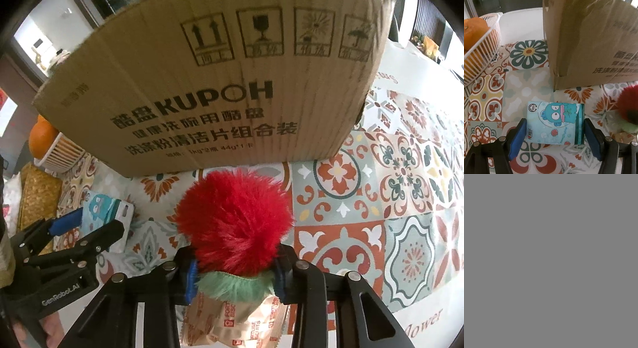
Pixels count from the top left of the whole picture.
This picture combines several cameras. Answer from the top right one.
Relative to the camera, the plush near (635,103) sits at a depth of 0.101 meters.
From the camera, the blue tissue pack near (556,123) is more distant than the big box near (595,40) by 0.032 meters.
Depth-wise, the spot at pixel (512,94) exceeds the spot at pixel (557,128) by 0.063 meters.
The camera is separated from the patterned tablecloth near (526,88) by 0.169 meters.
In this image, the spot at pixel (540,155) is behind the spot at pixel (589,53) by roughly 0.034 meters.
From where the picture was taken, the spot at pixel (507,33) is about 0.247 meters away.
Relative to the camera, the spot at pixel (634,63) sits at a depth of 0.105 meters.
